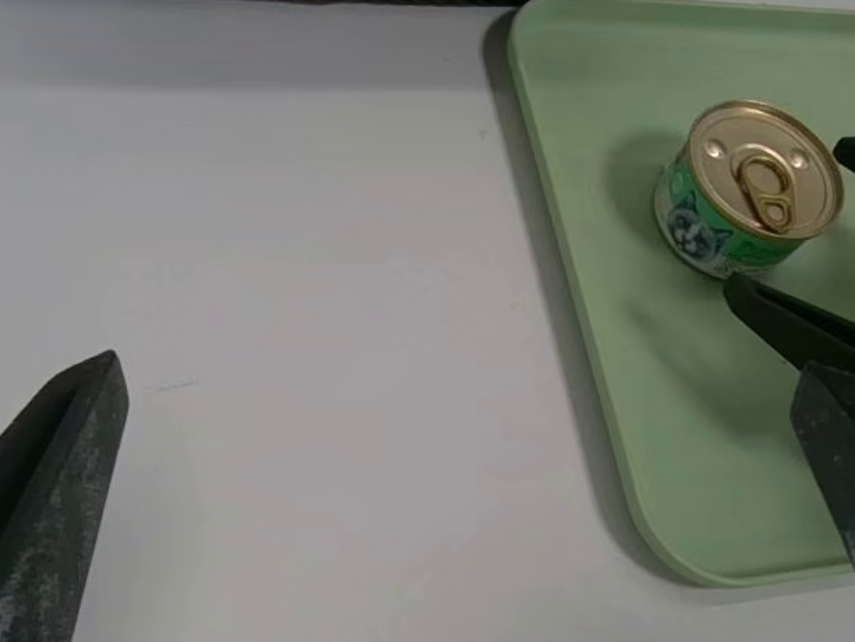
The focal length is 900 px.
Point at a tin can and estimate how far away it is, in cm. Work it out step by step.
Pixel: (751, 194)
Edge pixels: (678, 256), (806, 129)
Apparent size = √((806 - 678)² + (256 - 129)²) = 180 px
Physical size ≈ 7.4 cm
Depth = focal length × physical size / apparent size = 900 × 7.4 / 180 = 37.0 cm
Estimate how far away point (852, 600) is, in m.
0.321
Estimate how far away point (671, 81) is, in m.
0.407
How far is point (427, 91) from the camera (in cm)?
37.6
